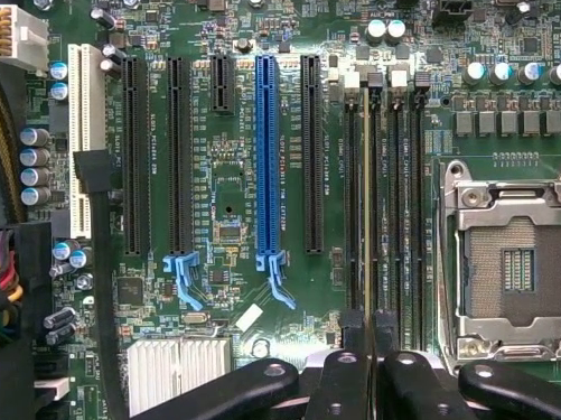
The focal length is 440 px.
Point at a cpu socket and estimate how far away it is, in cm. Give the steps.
Location: (519, 277)
Edges: (520, 182), (520, 360)
Size in pixels = 360 - 182 = 178 px
Actual size ~ 8.3 cm
Distance = focal length * actual size / size in pixels = 440 * 8.3 / 178 = 20.5 cm
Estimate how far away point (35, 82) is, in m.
0.206
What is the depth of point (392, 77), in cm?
18.9
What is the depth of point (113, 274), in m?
0.207
